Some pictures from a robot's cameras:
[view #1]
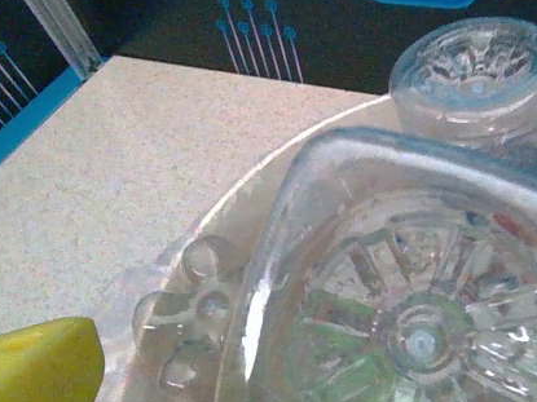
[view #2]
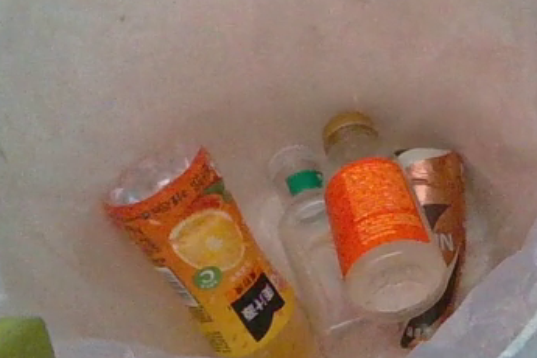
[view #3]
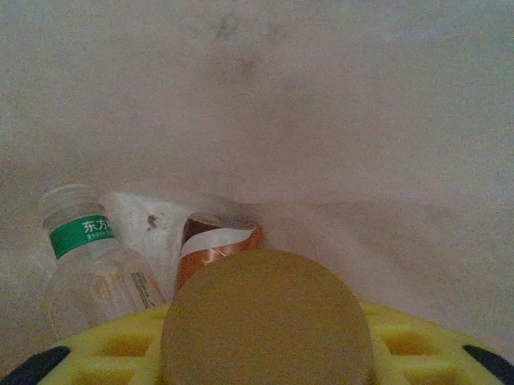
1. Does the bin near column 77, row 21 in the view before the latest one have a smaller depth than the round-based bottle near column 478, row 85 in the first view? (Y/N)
N
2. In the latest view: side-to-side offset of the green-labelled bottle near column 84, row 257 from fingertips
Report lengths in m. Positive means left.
0.117
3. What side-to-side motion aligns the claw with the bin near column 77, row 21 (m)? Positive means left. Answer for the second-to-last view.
0.131
